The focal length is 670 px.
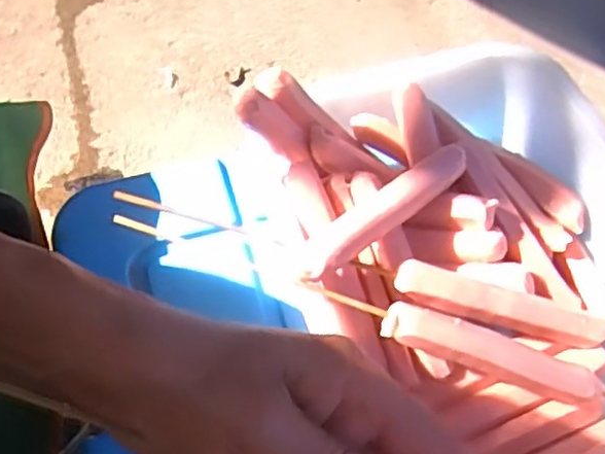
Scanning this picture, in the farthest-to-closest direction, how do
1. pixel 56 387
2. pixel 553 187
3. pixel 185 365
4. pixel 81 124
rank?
pixel 81 124 > pixel 553 187 > pixel 56 387 > pixel 185 365

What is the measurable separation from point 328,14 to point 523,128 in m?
0.722

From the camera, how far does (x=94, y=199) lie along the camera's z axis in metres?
0.435

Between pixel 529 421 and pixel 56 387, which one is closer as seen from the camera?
pixel 56 387

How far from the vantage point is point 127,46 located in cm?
99.0

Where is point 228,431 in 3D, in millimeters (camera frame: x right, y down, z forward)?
(-23, 63, 205)

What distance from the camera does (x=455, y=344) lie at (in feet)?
1.103

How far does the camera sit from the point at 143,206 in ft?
1.445

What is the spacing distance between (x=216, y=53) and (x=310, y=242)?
0.744 meters

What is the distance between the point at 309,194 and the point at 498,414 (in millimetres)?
155

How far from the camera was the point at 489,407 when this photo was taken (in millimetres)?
354

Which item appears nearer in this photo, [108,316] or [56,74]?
[108,316]

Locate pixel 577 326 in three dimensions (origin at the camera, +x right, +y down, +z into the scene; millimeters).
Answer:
(150, 54, 364)

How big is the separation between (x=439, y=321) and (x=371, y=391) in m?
0.129

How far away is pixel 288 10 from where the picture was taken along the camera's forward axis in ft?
3.542

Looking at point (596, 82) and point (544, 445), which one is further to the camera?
point (596, 82)

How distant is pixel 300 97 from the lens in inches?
14.72

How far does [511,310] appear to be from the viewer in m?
0.355

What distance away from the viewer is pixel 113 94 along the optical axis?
3.149 ft

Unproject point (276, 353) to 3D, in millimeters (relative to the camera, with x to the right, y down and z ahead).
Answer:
(-8, 41, 216)

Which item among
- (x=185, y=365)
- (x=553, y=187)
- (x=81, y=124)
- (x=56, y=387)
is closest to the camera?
(x=185, y=365)

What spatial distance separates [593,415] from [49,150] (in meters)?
0.793

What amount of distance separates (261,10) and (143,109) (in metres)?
0.265
